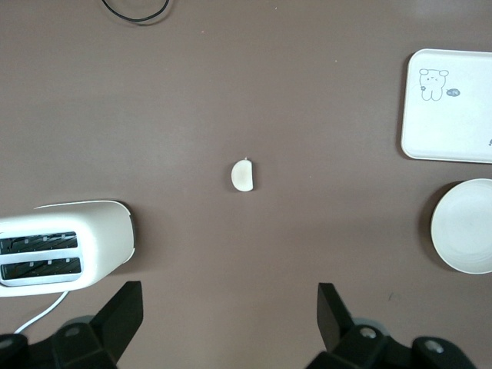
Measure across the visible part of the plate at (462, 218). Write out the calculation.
Physical size ≈ 18.5 cm
Opposite edges: (461, 183), (461, 270)
Size in the image = 270 − 183 = 87 px
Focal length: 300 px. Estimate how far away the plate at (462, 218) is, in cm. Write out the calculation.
Depth = focal length × physical size ÷ size in the image = 300 × 18.5 ÷ 87 = 63.8 cm
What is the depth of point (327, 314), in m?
0.13
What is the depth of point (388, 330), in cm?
64.8
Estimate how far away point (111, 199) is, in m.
0.62
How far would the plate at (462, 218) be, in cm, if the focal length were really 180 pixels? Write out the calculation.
Depth = focal length × physical size ÷ size in the image = 180 × 18.5 ÷ 87 = 38.3 cm
